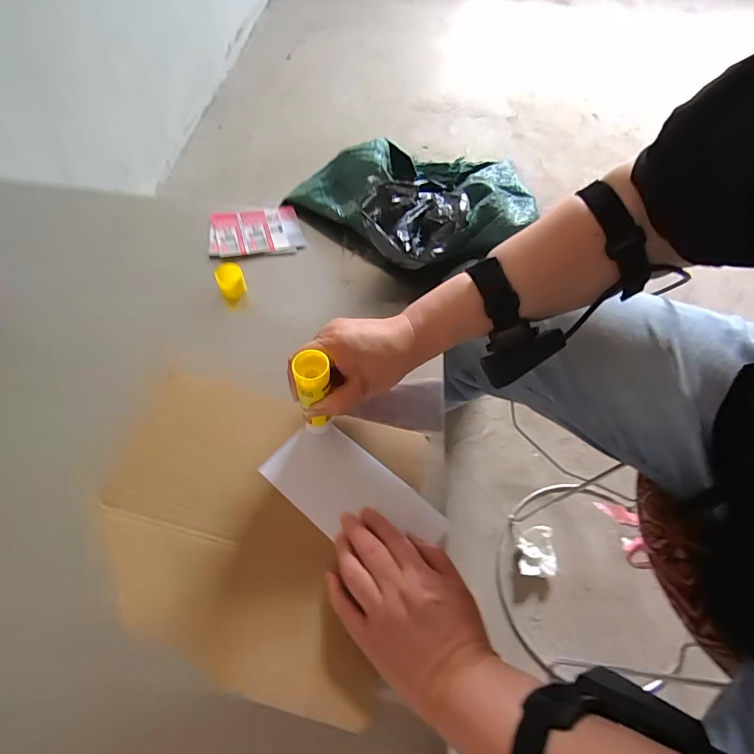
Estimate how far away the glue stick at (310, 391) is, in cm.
37.4
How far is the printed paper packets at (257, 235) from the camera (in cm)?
55.7
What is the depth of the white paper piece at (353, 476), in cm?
38.7
